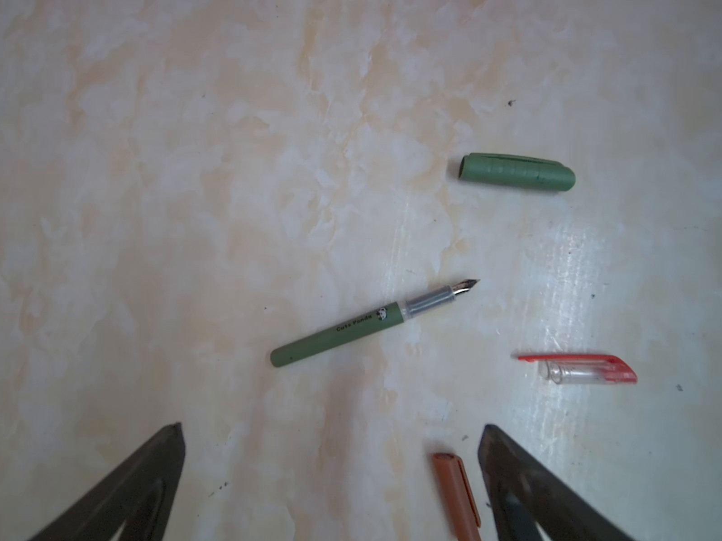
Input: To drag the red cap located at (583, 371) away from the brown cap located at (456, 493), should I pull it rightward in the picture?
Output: yes
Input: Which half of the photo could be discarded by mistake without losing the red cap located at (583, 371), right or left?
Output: left
